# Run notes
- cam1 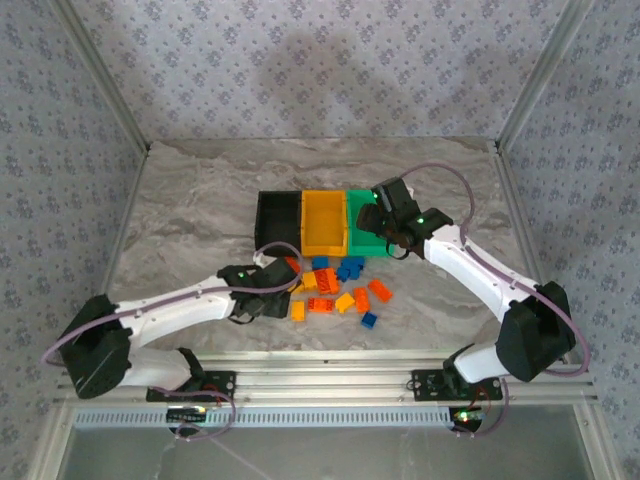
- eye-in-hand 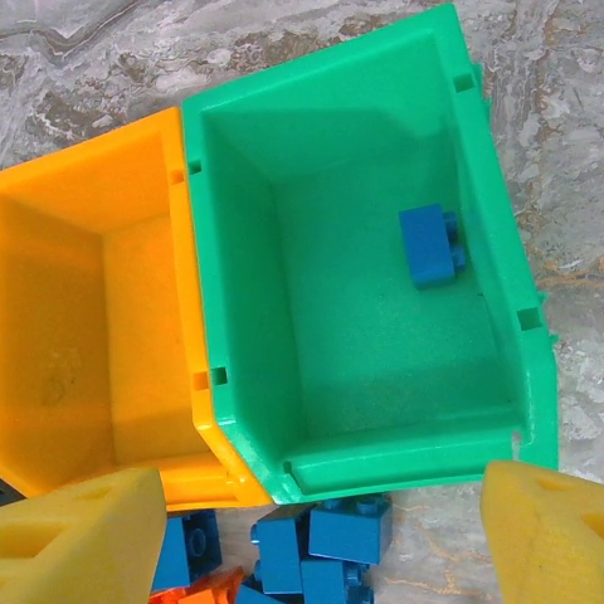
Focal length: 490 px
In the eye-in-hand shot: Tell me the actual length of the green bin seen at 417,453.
At full length, the green bin seen at 417,453 measures close to 183 millimetres.
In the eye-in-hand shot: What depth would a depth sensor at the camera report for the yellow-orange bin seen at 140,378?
The estimated depth of the yellow-orange bin seen at 140,378 from the camera is 287 millimetres.
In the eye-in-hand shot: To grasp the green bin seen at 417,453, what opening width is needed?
The breadth of the green bin seen at 417,453 is about 118 millimetres.
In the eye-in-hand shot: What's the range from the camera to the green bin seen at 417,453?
The range from the camera to the green bin seen at 417,453 is 195 millimetres.
